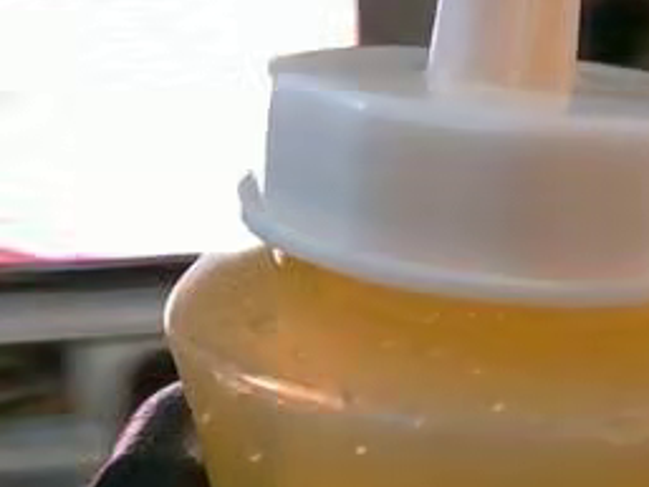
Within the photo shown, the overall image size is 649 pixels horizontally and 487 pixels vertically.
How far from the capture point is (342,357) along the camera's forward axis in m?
0.062

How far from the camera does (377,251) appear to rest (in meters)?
0.062

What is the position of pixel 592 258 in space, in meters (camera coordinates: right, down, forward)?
(0.016, 0.001, 0.060)

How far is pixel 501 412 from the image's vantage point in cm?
5.8

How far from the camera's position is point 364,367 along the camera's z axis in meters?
0.061

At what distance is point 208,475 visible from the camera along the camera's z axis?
0.069 m

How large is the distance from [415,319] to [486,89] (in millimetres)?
15

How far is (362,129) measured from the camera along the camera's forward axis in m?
0.062

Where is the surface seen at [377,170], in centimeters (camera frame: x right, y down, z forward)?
(0.3, -0.4, 6.2)

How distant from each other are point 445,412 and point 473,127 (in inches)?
0.65

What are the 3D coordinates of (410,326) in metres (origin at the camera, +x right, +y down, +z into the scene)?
(0.005, 0.005, 0.062)

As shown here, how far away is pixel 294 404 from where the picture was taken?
0.201 ft

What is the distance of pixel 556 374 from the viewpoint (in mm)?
60

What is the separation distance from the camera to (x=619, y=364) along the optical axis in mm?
61
